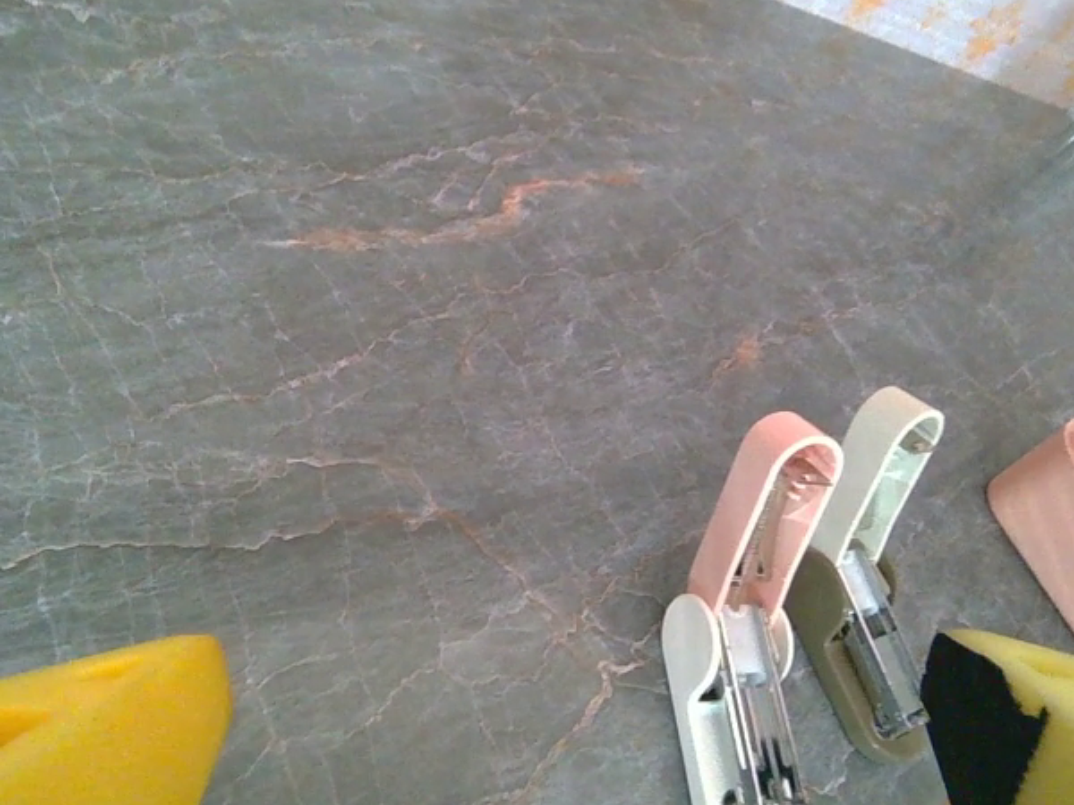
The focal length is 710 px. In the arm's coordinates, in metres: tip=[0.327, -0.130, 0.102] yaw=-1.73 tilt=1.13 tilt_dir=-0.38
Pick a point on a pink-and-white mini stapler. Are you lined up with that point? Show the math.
Pink-and-white mini stapler: pixel (761, 569)
Where the gripper would land, going straight down: (407, 774)
Gap right in the picture ≈ 0.086 m
Gap up in the picture ≈ 0.053 m
Picture right, in the arm's axes = (cos(yaw), sin(yaw)) = (cos(-1.73), sin(-1.73)) = (-0.159, -0.987)
Picture up, in the arm's axes = (-sin(yaw), cos(yaw)) = (0.987, -0.159)
Move = gap right * picture right + gap up * picture up = 0.086 * (-0.159, -0.987) + 0.053 * (0.987, -0.159) = (0.039, -0.093) m
Target = tip + move = (0.327, -0.130) + (0.039, -0.093) = (0.366, -0.223) m
Length of the move = sqrt(0.039^2 + (-0.093)^2) = 0.101 m
Lined up (within 0.02 m)? 0.101 >= 0.02, so no
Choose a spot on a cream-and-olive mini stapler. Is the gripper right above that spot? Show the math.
Cream-and-olive mini stapler: pixel (872, 569)
Where the gripper would land, going straight down: (407, 774)
Gap right in the picture ≈ 0.134 m
Gap up in the picture ≈ 0.063 m
Picture right, in the arm's axes = (cos(yaw), sin(yaw)) = (cos(-1.73), sin(-1.73)) = (-0.159, -0.987)
Picture up, in the arm's axes = (-sin(yaw), cos(yaw)) = (0.987, -0.159)
Move = gap right * picture right + gap up * picture up = 0.134 * (-0.159, -0.987) + 0.063 * (0.987, -0.159) = (0.041, -0.142) m
Target = tip + move = (0.327, -0.130) + (0.041, -0.142) = (0.368, -0.272) m
Length of the move = sqrt(0.041^2 + (-0.142)^2) = 0.148 m
Lined up (within 0.02 m)? 0.148 >= 0.02, so no
